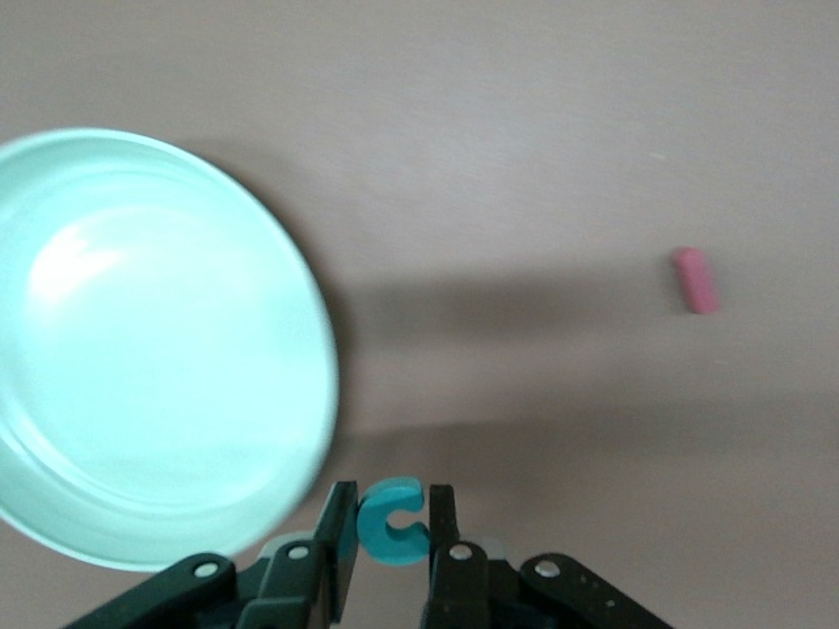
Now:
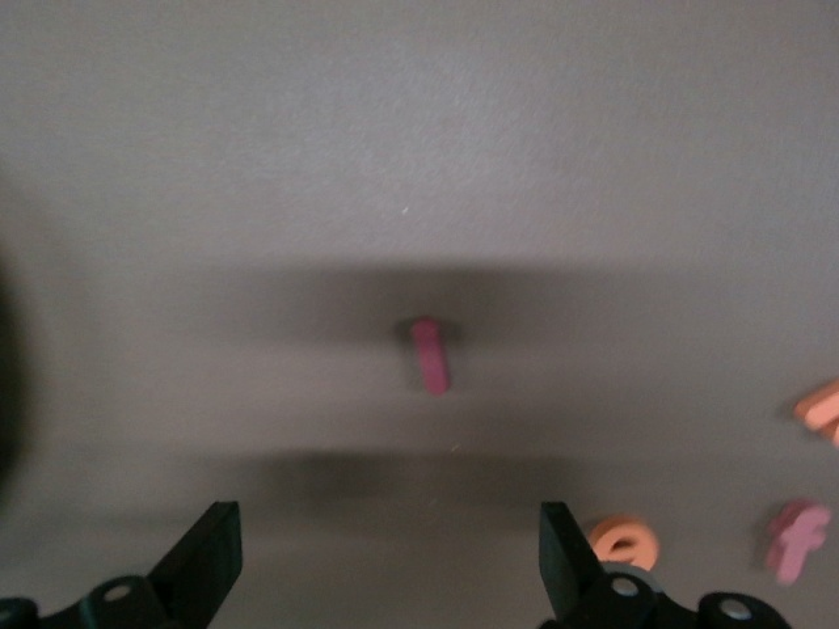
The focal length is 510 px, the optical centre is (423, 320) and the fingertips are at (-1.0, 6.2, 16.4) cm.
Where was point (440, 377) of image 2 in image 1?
[714, 295]
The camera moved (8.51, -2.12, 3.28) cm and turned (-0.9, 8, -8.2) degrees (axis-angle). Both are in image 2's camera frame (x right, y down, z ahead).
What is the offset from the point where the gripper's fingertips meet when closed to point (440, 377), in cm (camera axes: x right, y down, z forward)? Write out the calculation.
In image 1: (714, 295)
Lens distortion: small
With the camera's turn undone = (714, 295) rotated by (0.9, -8, 8.2) degrees = (627, 323)
Parallax in x = 627 - 440 = 187 px
Pixels from centre = 627 - 423 = 204 px
Depth = (focal length * move right - pixels from centre * move ahead) / parallax = (510 * 8.51 - 204 * 3.28) / 187 = (4340.1 - 669.12) / 187 = 3670.98 / 187 = 19.6 cm
Right of the camera = (x - centre x) * depth / focal length = (440 - 423) * 19.6 / 510 = 0.7 cm
Down from the camera = (y - centre y) * depth / focal length = (377 - 320) * 19.6 / 510 = 2.2 cm
Offset = (right, down, depth) - fingertips = (0.7, 2.2, 19.6) - (-1.0, 6.2, 16.4) = (1.7, -4.0, 3.2) cm
If I closed now, would that point be between the fingertips? no
